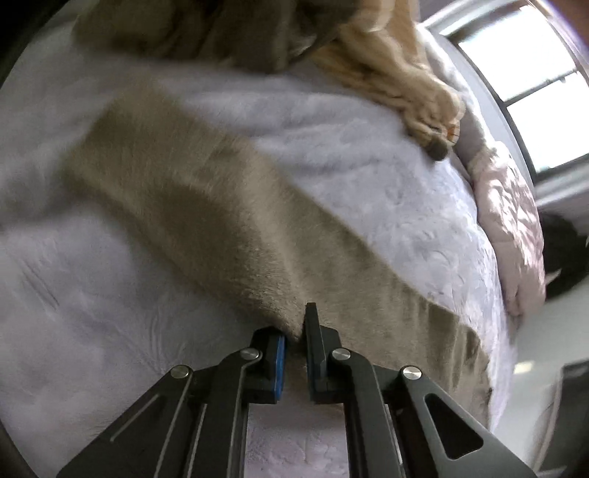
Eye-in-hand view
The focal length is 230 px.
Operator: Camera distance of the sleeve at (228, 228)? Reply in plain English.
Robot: The camera's distance to the sleeve at (228, 228) comes out to 10.4 cm.
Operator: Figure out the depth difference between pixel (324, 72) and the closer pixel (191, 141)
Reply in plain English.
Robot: Along the optical axis, pixel (324, 72) is offset behind pixel (191, 141) by 14.9 cm.
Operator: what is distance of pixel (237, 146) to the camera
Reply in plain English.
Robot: Along the camera's viewing axis, pixel (237, 146) is 12.8 cm out.
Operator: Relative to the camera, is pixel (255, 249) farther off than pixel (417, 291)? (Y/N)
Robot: N.
